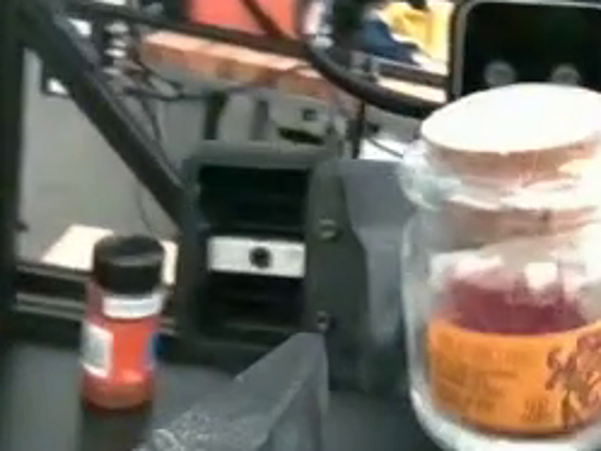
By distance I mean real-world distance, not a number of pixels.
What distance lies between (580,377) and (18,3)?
0.471 meters

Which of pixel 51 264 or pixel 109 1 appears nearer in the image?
pixel 51 264

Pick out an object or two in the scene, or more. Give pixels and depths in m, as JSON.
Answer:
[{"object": "jar", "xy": [524, 283], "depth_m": 0.111}]

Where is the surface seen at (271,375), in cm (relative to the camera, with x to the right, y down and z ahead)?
(-0.3, 1.7, 9.2)

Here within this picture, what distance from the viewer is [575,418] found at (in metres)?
0.119

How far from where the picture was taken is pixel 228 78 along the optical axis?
5.126 feet

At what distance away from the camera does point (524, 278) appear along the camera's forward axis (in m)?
0.111

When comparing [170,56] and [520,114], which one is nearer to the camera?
[520,114]

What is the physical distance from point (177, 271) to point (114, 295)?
0.274m

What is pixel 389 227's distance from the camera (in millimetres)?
191

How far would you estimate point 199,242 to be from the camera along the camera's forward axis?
220mm

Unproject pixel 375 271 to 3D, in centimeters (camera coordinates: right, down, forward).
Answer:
(1.8, 1.1, 18.8)

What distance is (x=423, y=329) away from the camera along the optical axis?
0.126 m

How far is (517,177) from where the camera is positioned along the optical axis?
0.360ft

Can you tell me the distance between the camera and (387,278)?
0.186m

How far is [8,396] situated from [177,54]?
1142 millimetres

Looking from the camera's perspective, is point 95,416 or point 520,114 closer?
point 520,114

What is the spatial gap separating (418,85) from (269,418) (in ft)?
4.780
